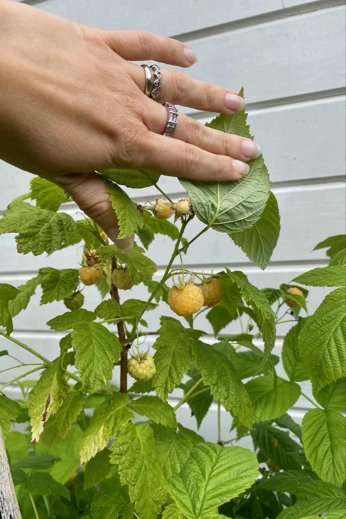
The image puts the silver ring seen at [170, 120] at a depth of 32.8 cm.
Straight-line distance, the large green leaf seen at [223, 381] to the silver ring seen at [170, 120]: 15.9 cm.
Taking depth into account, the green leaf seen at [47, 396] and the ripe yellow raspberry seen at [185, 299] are 10.0 cm apart.
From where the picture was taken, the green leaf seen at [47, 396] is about 32.7 cm away.
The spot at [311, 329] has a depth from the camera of 34.5 cm.
